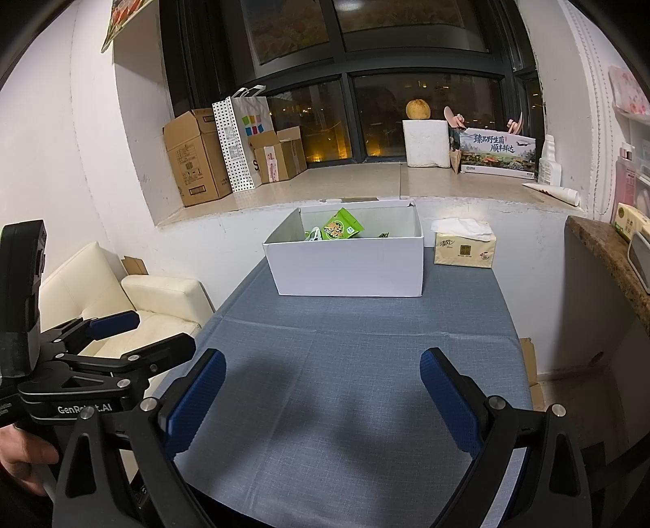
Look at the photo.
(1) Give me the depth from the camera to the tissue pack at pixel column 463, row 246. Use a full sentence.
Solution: The tissue pack at pixel column 463, row 246 lies at roughly 44.9 centimetres from the camera.
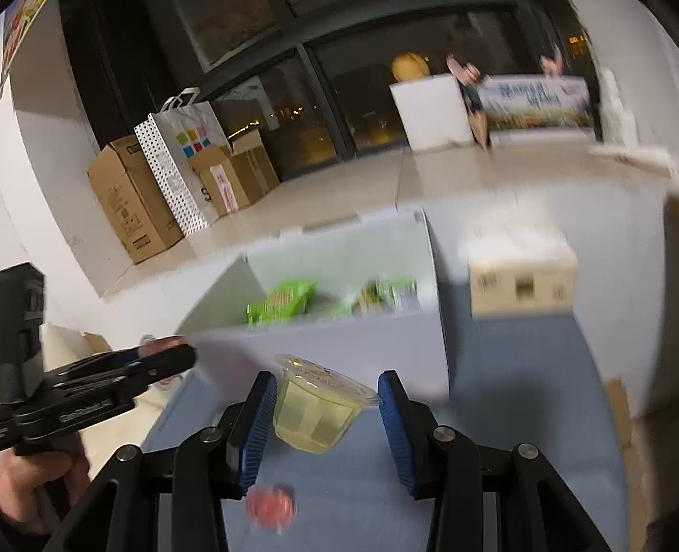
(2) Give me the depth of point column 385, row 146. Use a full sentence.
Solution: Point column 385, row 146 lies at roughly 82.7 centimetres from the camera.
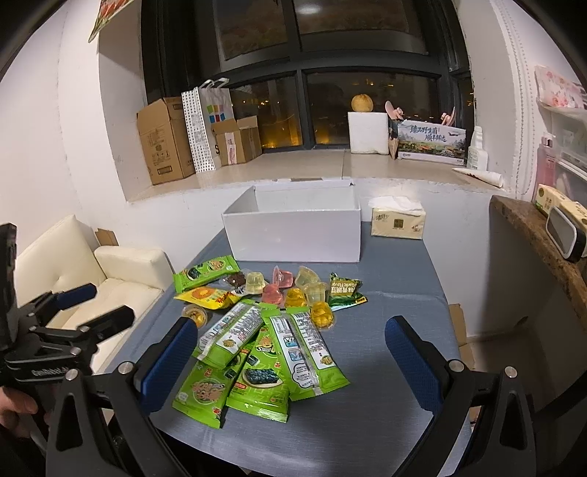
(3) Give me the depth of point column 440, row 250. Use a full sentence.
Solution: Point column 440, row 250 lies at roughly 58.5 centimetres from the camera.
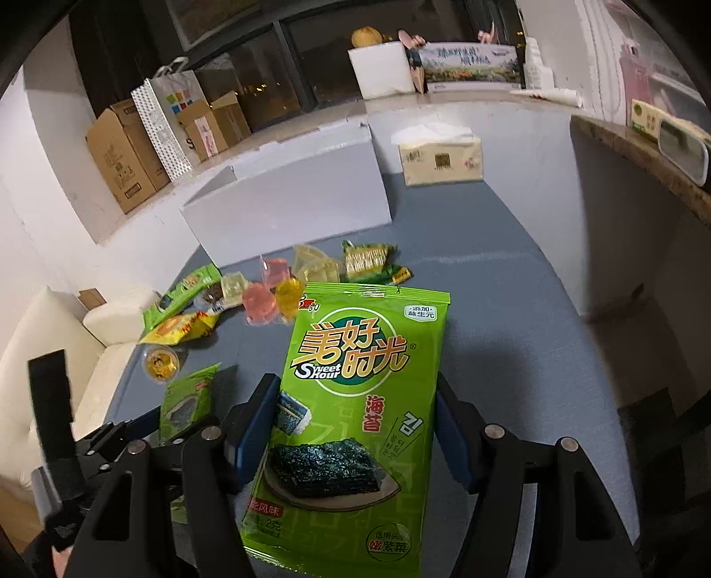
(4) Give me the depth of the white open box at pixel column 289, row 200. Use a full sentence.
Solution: The white open box at pixel column 289, row 200 lies at roughly 32.2 centimetres from the camera.
